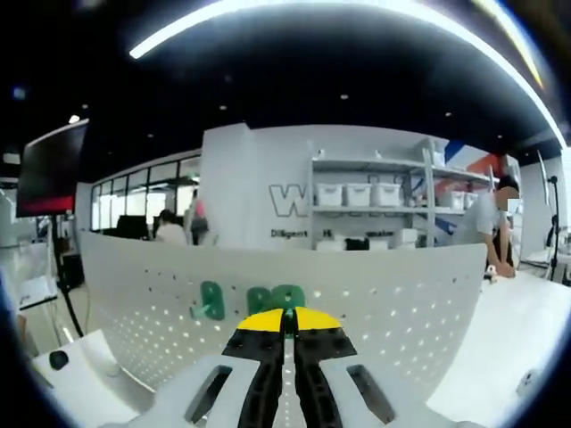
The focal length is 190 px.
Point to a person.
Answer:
[487, 227]

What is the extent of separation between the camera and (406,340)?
14.6 centimetres

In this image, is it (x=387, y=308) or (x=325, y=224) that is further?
(x=325, y=224)

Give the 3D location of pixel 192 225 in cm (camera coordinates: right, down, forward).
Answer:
(-139.0, 6.7, 247.9)

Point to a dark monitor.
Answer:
(52, 168)

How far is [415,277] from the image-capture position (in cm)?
14.6

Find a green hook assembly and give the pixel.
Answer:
[275,299]

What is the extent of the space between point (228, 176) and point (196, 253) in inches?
104.35

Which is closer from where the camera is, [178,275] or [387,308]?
[387,308]

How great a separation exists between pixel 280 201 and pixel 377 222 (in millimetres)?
1408

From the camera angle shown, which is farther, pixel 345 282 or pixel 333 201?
pixel 333 201

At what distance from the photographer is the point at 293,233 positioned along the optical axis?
2.668 metres

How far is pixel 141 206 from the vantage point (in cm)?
360.6

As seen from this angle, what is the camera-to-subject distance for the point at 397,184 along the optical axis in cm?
245.7

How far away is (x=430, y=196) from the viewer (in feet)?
5.894

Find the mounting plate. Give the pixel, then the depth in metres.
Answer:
[401, 294], 0.147 metres

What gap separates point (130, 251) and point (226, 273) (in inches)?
6.13

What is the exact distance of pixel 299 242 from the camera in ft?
8.719

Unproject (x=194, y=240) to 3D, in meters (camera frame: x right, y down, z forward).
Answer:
(-1.417, 0.296, 2.574)

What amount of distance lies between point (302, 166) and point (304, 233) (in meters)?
0.961

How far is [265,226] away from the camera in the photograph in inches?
107.18
